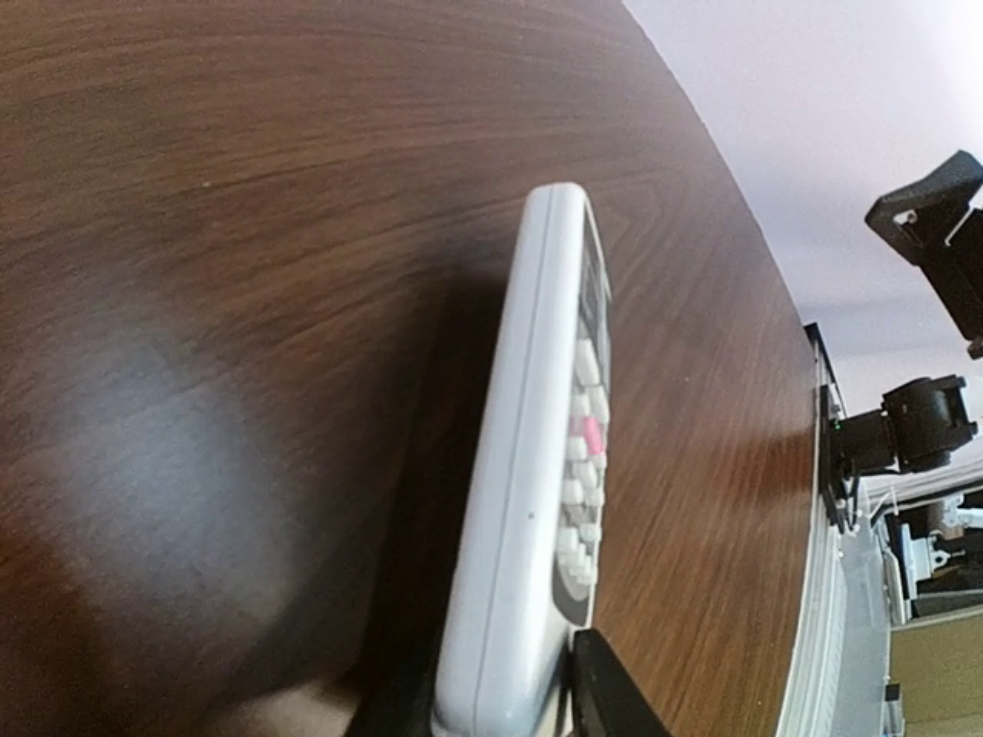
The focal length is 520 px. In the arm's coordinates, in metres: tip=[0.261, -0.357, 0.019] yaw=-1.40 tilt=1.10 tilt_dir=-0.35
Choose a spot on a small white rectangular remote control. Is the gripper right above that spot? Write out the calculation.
Small white rectangular remote control: at (530, 541)
Going straight down, the gripper lands at: (460, 647)
Error right in the picture ≈ -0.015 m (measured in the arm's xy plane; from this camera angle, the point appears right of the landing spot)
Error up in the picture ≈ 0.019 m
Picture right, in the arm's axes = (cos(yaw), sin(yaw)) = (cos(-1.40), sin(-1.40)) = (0.170, -0.985)
Picture up, in the arm's axes = (-sin(yaw), cos(yaw)) = (0.985, 0.170)
Move = error right · picture right + error up · picture up = -0.015 · (0.170, -0.985) + 0.019 · (0.985, 0.170) = (0.016, 0.018) m
Target = tip + move = (0.261, -0.357) + (0.016, 0.018) = (0.277, -0.339) m
Distance to move = √(0.016² + 0.018²) = 0.024 m
Lined up (within 0.02 m)? 0.024 ≥ 0.02, so no
